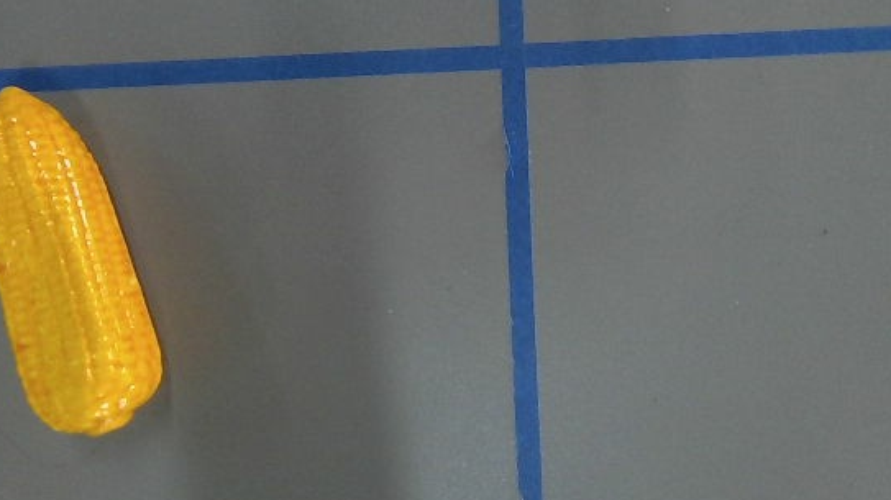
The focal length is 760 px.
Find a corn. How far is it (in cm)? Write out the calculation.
Pixel: (82, 338)
Endpoints: (3, 89), (111, 430)
Apparent size = √((111 − 3)² + (430 − 89)²) = 358 px
Physical size ≈ 13.7 cm
Distance from the camera = focal length × physical size / apparent size = 760 × 13.7 / 358 = 29.1 cm
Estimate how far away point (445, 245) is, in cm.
31.5
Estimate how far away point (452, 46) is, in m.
0.311
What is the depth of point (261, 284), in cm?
31.7
